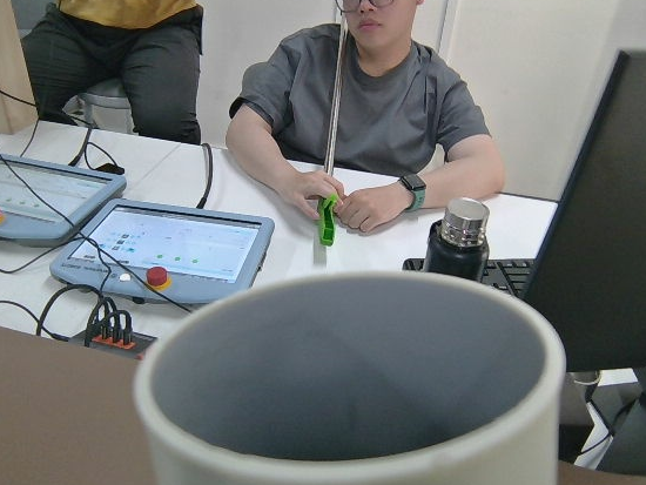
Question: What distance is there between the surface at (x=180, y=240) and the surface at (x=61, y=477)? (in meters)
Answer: 0.459 m

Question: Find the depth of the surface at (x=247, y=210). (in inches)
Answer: 39.4 in

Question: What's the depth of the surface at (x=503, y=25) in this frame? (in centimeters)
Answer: 209.9 cm

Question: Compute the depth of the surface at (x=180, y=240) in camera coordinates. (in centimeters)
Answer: 86.6 cm

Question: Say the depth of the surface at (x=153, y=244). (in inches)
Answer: 33.6 in

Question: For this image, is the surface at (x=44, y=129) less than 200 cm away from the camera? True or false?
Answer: true

